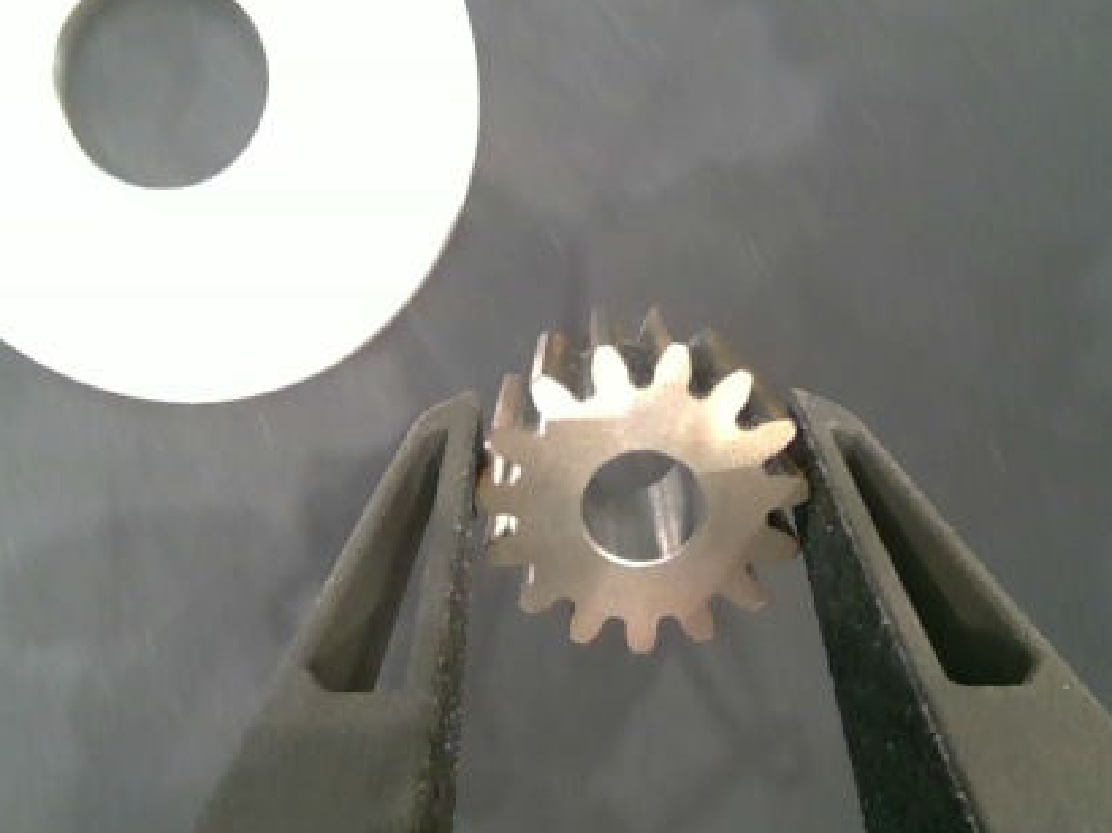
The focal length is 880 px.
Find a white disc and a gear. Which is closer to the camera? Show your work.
White disc: pixel (191, 294), depth ~ 20.8 cm
Gear: pixel (660, 497), depth ~ 11.8 cm
Compare the depths: 11.8 < 20.8
Closer to the camera: gear
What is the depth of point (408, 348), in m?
0.220
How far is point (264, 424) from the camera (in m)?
0.223
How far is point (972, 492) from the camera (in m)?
0.236
